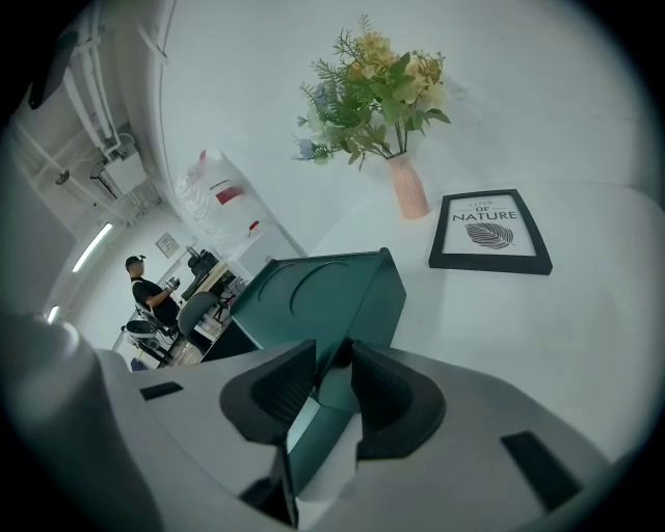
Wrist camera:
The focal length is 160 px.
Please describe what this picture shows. A gripper with dark fingers is positioned at a green container on a white surface, near a vase of flowers and a framed leaf print, with a person in the background.
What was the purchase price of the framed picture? The purchase price of the framed picture cannot be determined from the photo.
What's the depth of the surface at (297, 364) in this frame? approx. 8.1 cm
What distance is there between the box at (311, 297) and the surface at (297, 364)? approx. 9.0 cm
How far does the camera sit from the box at (311, 297)? approx. 16.8 cm
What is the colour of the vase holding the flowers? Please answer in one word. Pink
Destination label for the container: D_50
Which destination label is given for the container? The destination label given for the container is D_50.
